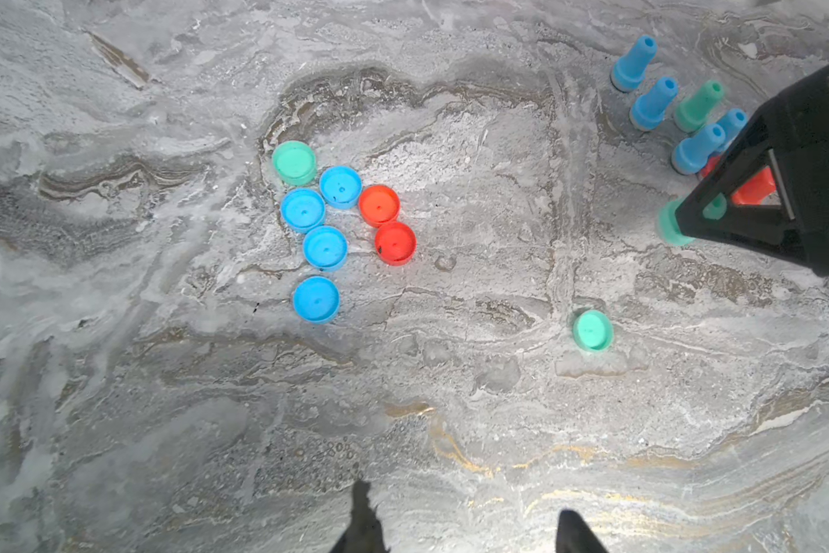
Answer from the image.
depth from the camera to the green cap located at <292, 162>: 25.2 centimetres
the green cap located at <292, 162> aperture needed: 2.6 centimetres
